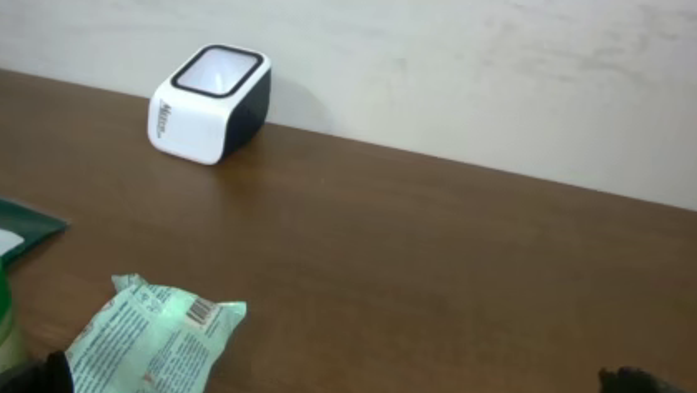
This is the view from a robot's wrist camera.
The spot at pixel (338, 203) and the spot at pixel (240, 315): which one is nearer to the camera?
The spot at pixel (240, 315)
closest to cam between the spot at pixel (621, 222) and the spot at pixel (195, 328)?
The spot at pixel (195, 328)
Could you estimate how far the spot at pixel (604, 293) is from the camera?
About 43.4 centimeters
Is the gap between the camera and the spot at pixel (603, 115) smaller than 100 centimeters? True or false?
True
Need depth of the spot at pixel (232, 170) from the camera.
About 53.4 centimeters
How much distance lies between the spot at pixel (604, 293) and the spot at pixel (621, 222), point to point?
About 13.9 centimeters
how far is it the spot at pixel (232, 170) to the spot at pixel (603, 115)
About 38.5 centimeters
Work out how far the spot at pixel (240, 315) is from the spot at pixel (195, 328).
About 4.3 centimeters
